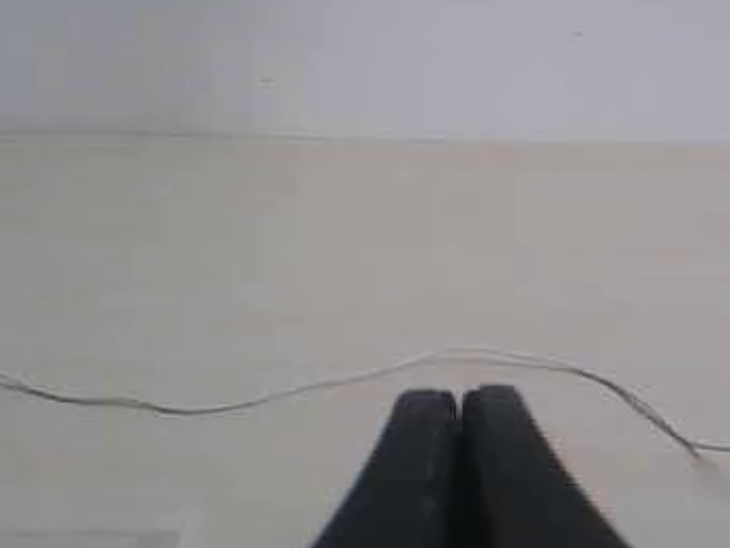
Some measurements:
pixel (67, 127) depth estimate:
74.4cm
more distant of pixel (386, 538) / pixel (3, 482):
pixel (3, 482)
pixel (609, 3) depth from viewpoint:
66.0cm
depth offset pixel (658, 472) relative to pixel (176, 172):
-25.4cm
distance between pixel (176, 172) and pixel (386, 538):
61.8cm
